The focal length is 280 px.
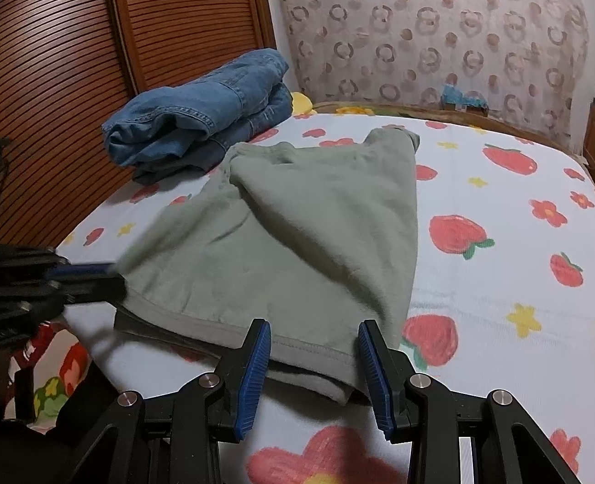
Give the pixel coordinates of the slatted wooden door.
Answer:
(42, 81)

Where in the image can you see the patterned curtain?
(431,22)

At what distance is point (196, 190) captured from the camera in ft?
1.095

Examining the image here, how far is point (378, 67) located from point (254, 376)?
2.150m

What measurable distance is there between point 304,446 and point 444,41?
211.2 centimetres

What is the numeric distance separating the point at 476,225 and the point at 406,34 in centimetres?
196.7

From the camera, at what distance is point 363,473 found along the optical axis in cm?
8.7

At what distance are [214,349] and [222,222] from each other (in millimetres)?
107

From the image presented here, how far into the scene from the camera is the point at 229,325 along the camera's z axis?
5.78 inches

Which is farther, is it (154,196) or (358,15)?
(358,15)

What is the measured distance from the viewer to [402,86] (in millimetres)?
1717

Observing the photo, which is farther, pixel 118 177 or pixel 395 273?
pixel 118 177

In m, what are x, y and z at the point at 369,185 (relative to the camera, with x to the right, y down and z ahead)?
(0.056, -0.045, 0.215)

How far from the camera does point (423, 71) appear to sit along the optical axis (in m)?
1.568

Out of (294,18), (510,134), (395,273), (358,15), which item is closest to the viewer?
(395,273)

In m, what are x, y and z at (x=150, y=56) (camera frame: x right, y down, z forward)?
(-0.489, -0.611, 0.704)

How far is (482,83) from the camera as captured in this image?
4.558 feet

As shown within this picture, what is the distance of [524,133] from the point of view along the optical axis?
969 mm

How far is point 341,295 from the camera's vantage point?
0.499 ft

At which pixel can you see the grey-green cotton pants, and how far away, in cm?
(307, 237), 17.9 cm
